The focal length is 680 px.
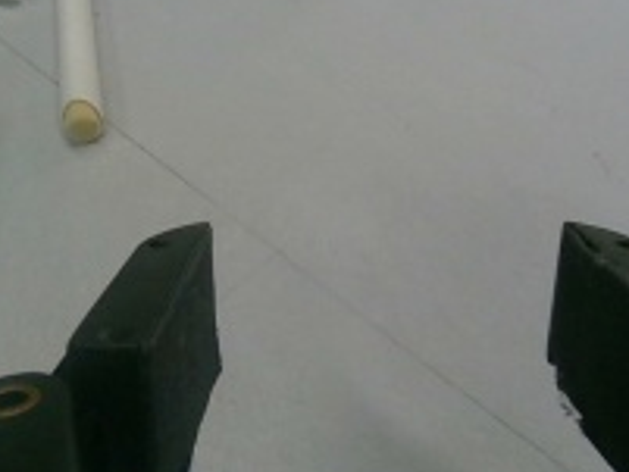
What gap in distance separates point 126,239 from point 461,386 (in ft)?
0.32

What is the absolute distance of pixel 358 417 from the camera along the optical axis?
15.2 centimetres

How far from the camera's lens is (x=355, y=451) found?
0.15m

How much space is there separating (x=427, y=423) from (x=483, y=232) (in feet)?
0.19

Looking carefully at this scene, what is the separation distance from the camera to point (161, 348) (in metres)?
0.07

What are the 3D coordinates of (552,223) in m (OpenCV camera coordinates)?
(0.065, -0.003, 0.183)

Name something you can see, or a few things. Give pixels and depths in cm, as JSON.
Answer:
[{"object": "white stick", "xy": [76, 10], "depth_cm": 24.4}]

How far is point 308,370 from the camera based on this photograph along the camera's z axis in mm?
160

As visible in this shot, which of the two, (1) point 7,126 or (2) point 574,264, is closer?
(2) point 574,264

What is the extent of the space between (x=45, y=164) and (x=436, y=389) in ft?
0.45

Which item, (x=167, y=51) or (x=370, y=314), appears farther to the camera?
(x=167, y=51)

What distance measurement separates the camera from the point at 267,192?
0.20m

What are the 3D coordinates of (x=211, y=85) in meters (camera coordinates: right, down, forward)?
(-0.035, -0.050, 0.229)

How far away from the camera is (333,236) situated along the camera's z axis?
0.18 meters

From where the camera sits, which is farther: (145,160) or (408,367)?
(145,160)

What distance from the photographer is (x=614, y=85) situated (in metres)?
0.22

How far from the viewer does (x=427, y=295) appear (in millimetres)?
171

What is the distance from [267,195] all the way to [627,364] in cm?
12.9
